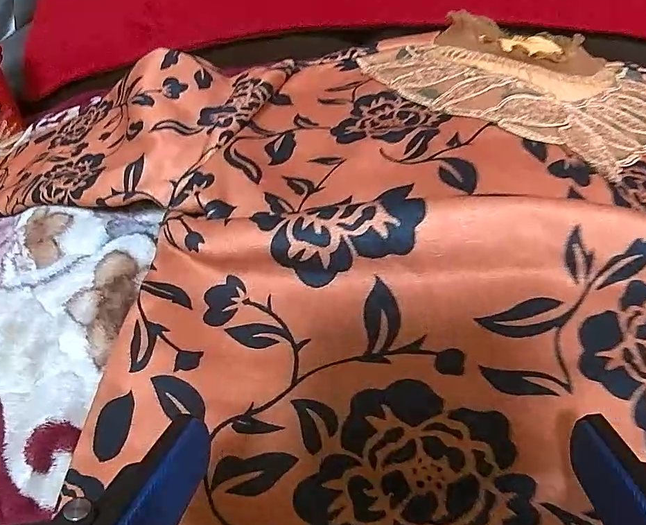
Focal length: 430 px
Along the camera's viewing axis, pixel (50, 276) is 22.8 cm out.
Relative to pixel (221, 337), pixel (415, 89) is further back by 10.1 cm.
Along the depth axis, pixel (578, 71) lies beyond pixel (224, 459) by 14.7 cm.
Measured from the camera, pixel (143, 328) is 18.6 cm away.
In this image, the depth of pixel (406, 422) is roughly 13.1 cm.
